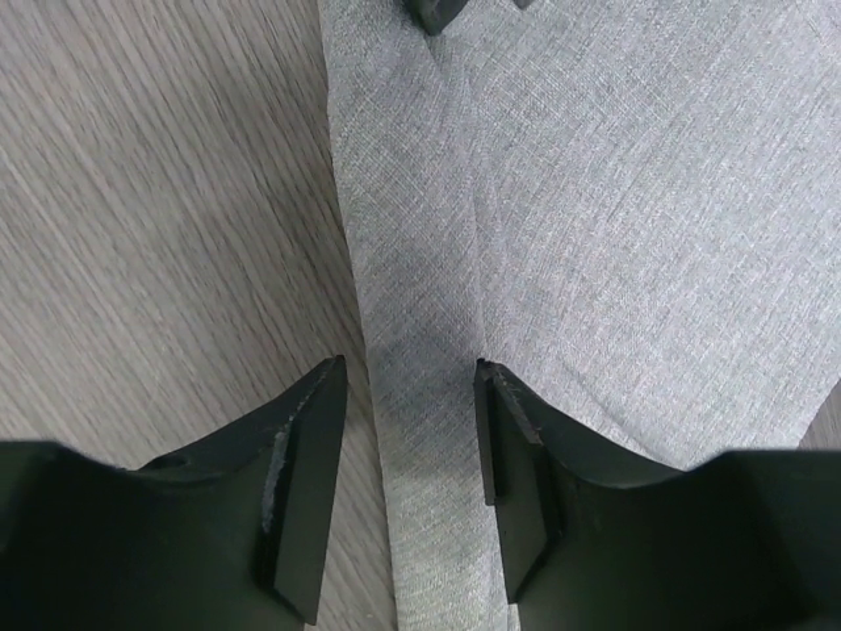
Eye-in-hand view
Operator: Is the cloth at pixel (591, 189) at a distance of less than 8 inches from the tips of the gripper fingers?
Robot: yes
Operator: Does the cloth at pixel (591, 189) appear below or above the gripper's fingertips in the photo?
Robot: above
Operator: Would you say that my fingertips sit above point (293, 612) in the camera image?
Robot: yes
